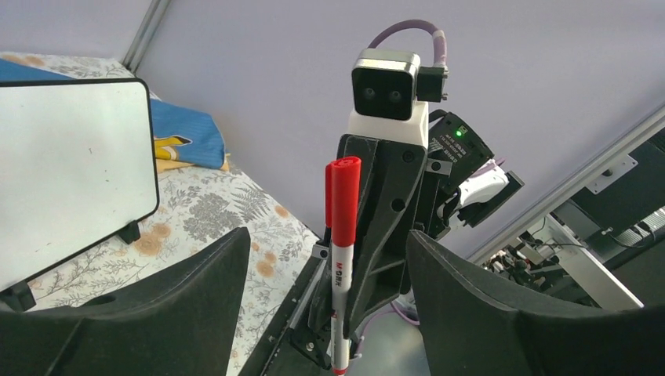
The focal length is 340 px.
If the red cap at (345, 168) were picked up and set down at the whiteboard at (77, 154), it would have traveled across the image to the left.
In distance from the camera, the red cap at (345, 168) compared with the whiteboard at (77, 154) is closer.
